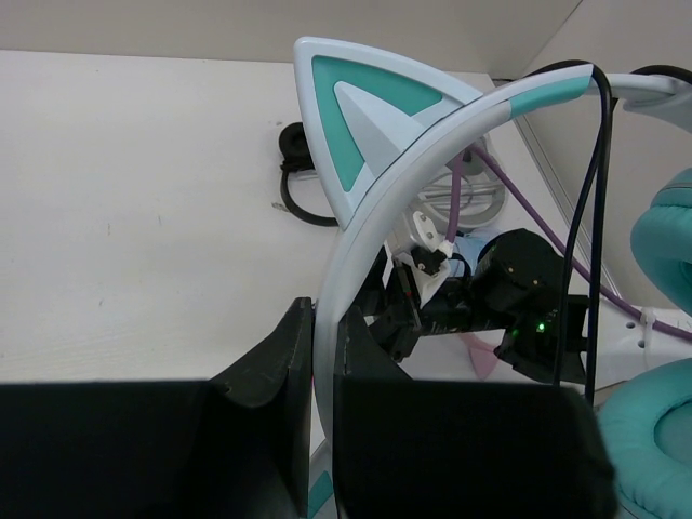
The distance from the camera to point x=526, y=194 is 0.827 meters.
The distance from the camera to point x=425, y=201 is 0.676 meters.
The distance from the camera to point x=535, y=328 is 0.385 meters.
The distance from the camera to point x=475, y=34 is 0.837 meters.
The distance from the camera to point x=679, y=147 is 0.705 meters.
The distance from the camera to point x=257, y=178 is 0.659 meters.
